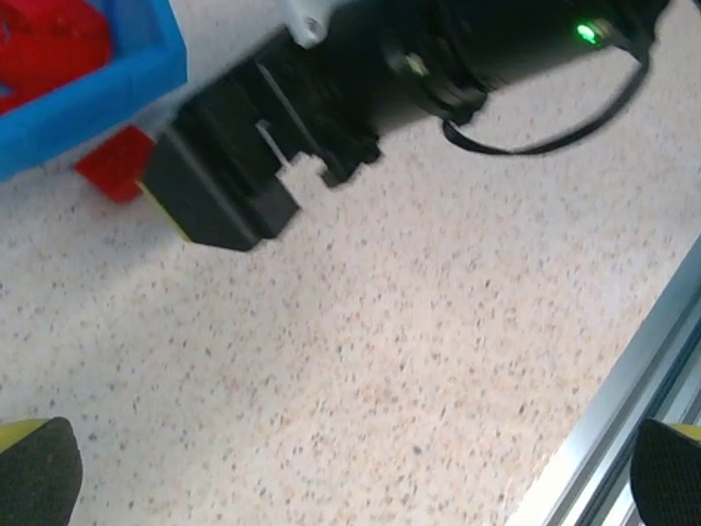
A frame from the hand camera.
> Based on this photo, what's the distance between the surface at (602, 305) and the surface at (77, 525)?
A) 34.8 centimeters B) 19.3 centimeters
A
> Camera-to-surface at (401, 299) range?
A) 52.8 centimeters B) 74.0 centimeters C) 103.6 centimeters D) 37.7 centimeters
D
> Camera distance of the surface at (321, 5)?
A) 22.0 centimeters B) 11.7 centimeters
A
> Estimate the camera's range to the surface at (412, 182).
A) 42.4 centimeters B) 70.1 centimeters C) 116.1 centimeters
A
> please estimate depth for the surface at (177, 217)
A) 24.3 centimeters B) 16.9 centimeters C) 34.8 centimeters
A
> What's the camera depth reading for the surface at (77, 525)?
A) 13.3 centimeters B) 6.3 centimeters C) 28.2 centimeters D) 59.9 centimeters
C
